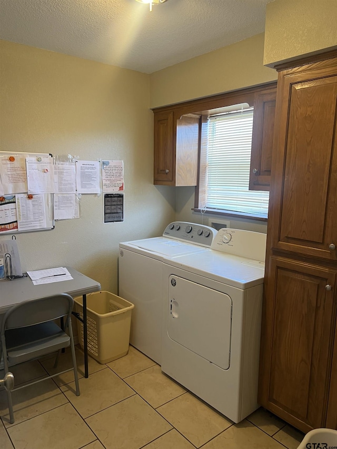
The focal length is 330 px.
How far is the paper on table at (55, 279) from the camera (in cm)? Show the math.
Opposite edges: (32, 282), (71, 276)
Real span: about 29.5 cm
Apparent span = sqrt((71 - 32)^2 + (282 - 276)^2) = 39 px
Depth = focal length * real span / apparent span = 330 * 29.5 / 39 = 249.6 cm
